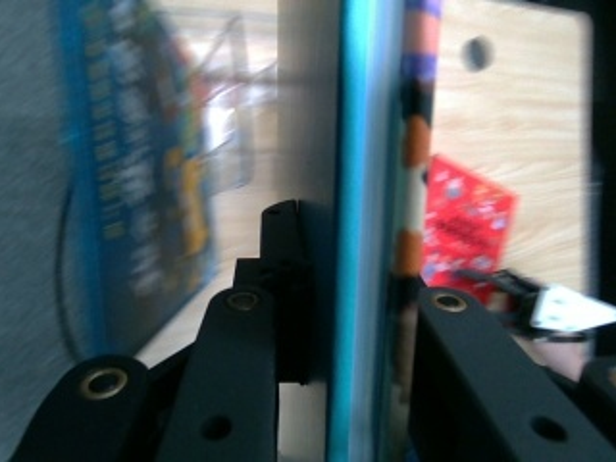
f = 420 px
The distance between the camera and pixel column 76, row 276 comes out to 98 cm.
The direct distance between pixel column 76, row 276 and pixel column 139, row 191 works out to 89 cm.
Pixel column 139, row 191 lies at roughly 23 cm from the camera.
Between pixel column 563, row 312 and pixel column 126, row 310, the distance is 53 cm.
From where the picture was taken, pixel column 563, row 312 is about 53 cm away.
The distance between the camera and pixel column 351, row 422 comes out to 7 cm.
